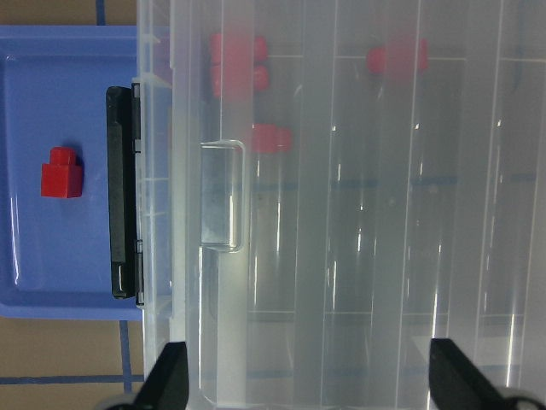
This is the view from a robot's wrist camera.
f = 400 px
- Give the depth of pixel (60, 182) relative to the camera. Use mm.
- 435 millimeters.
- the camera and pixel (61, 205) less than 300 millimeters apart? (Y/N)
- N.
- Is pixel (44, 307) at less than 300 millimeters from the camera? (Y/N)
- N.
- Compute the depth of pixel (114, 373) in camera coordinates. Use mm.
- 491 millimeters.
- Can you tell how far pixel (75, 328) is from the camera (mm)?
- 483 millimeters.
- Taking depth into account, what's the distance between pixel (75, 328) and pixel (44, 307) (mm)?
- 46 millimeters.
